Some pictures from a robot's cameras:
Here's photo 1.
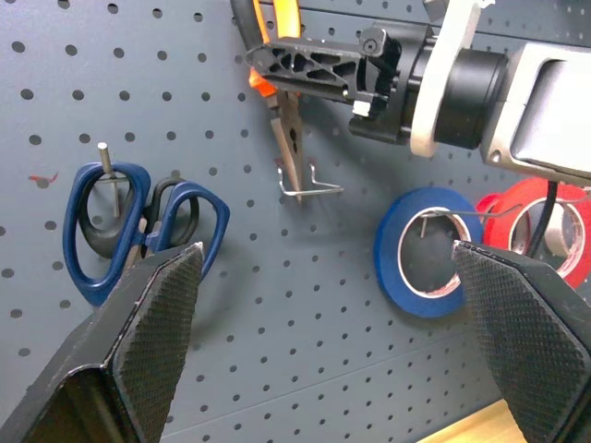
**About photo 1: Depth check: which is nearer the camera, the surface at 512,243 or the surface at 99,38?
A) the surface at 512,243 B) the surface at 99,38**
B

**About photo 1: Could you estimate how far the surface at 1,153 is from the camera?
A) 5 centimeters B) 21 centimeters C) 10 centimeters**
B

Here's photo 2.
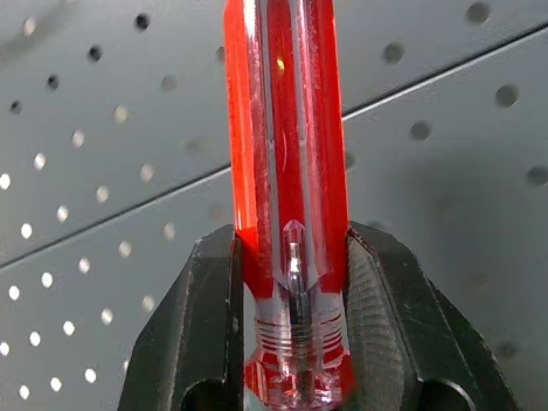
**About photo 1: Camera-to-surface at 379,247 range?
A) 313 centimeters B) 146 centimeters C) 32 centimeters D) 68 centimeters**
C

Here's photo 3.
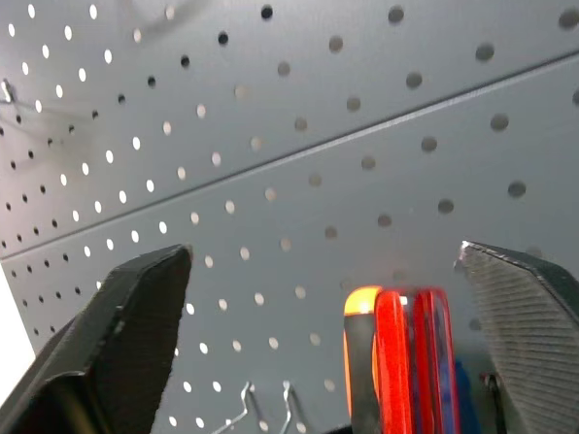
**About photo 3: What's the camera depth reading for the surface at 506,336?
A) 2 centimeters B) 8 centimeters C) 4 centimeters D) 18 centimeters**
B

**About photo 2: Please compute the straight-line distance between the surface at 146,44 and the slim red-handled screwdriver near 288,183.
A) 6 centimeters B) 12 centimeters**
B

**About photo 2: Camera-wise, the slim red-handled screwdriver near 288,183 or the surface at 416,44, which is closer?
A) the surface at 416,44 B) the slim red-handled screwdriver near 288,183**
B

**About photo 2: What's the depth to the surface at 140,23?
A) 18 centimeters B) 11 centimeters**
A

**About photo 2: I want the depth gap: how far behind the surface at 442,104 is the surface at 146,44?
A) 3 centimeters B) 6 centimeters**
A

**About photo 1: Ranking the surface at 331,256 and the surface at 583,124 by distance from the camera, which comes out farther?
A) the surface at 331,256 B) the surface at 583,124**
A

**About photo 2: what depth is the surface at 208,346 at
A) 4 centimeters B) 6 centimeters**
B

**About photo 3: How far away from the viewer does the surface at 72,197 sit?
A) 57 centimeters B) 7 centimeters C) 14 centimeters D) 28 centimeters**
D

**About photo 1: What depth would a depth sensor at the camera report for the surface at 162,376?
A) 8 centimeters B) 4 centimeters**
A

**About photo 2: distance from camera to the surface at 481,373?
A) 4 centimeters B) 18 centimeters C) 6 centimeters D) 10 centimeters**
C

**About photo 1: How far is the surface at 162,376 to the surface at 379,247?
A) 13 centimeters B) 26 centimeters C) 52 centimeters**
B

